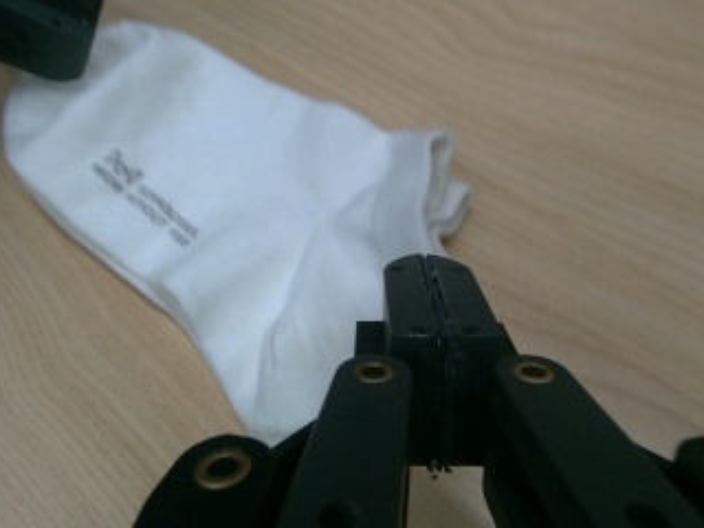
Relative to the camera, the surface at x=141, y=181 sits at a depth of 15 cm.
Relative to the camera, the surface at x=179, y=152 sits at a depth of 16 cm.
Relative to the camera, the surface at x=667, y=249 sits at a depth of 13 cm.
Relative to the camera, the surface at x=311, y=71 sits at a depth of 19 cm.
Relative to the camera, the surface at x=29, y=491 sits at a depth of 12 cm.
